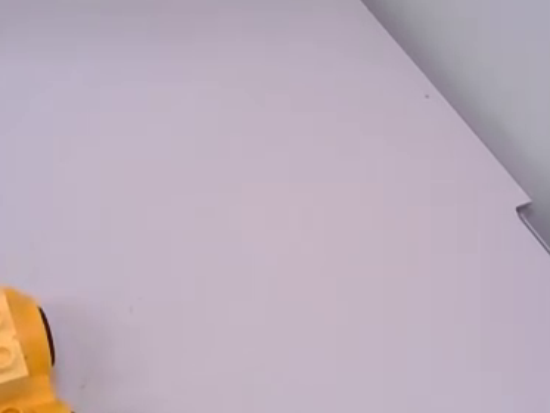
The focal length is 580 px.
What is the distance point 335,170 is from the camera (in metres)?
0.40

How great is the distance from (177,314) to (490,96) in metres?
0.36

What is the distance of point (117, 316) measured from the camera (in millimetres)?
270

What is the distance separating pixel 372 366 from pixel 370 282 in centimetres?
5.6

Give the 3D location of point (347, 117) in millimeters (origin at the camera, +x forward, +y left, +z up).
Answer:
(442, -54, 67)

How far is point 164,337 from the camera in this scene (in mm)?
273

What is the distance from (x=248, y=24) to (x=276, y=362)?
29.0 centimetres

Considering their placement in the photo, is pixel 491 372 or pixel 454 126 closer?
pixel 491 372

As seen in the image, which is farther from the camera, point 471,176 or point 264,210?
point 471,176

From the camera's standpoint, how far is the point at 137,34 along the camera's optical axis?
40.9cm

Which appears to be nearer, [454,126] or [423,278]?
[423,278]

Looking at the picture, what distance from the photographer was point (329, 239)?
1.164 ft

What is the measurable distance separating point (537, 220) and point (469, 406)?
0.21m

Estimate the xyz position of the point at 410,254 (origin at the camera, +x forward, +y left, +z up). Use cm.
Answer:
(37.4, -8.8, -3.1)

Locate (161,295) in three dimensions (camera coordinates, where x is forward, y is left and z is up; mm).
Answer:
(286, 57, -45)

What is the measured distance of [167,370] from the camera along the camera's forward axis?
0.861 ft

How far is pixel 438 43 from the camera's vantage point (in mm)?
544

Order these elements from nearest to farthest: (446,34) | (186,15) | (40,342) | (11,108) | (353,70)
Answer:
(40,342)
(11,108)
(186,15)
(353,70)
(446,34)

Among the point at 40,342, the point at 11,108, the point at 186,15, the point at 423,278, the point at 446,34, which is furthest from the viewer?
the point at 446,34

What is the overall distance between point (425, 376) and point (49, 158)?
238 mm

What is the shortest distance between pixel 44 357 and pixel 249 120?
0.22 m

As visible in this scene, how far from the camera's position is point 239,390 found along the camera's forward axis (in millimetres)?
270

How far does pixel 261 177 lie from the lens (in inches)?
14.40
